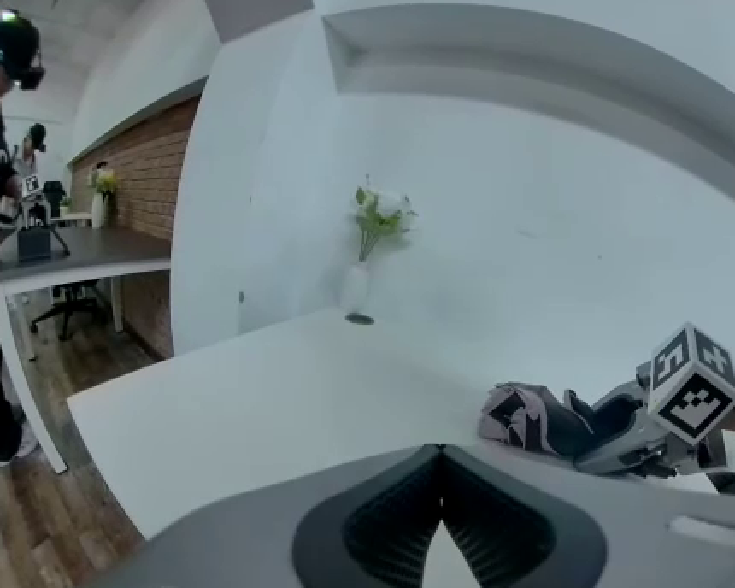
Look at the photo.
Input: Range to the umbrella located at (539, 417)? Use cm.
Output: I'd estimate 21.9 cm.
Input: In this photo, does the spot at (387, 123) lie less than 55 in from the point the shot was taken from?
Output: yes
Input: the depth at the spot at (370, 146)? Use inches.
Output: Estimated at 24.7 in.
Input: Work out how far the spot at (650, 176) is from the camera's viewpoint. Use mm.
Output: Maybe 323 mm.
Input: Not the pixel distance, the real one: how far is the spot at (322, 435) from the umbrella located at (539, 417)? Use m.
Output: I get 0.235 m.
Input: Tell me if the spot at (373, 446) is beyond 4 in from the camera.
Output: yes
